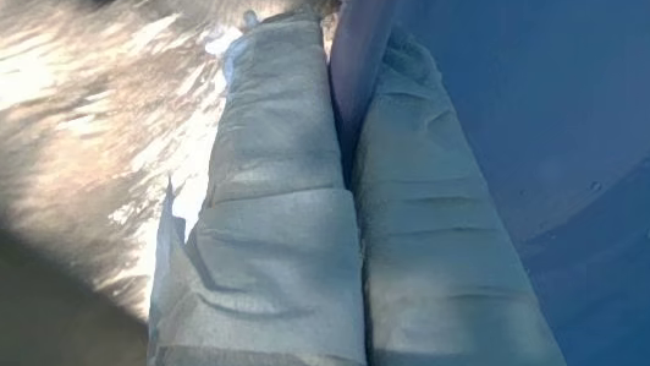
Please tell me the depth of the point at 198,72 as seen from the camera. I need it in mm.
Approximately 526mm.

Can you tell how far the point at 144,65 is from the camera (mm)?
Approximately 524mm.

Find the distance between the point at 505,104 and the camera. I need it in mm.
Approximately 172mm.

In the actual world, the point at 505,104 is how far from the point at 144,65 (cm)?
Approximately 39.2cm.

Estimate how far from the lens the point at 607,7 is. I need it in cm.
Approximately 17.5cm.

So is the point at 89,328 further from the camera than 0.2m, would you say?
Yes.

